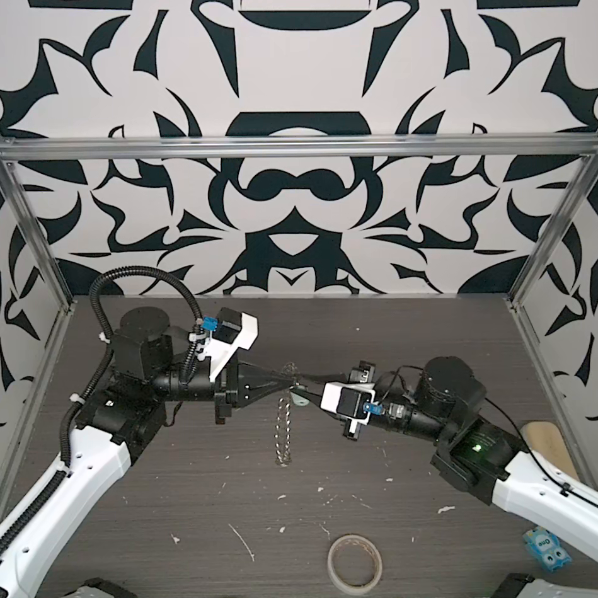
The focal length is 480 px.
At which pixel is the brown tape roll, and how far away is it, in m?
(338, 582), 0.792 m
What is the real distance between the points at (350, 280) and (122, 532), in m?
0.791
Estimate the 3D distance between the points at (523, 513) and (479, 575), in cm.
37.0
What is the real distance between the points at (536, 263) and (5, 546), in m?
1.212
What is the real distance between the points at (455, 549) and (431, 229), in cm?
70.1
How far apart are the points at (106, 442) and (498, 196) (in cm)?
97.7
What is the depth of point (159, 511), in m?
0.892
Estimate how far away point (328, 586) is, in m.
0.803
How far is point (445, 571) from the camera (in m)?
0.823
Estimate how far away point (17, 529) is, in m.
0.430
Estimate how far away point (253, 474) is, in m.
0.927
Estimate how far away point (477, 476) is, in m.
0.541
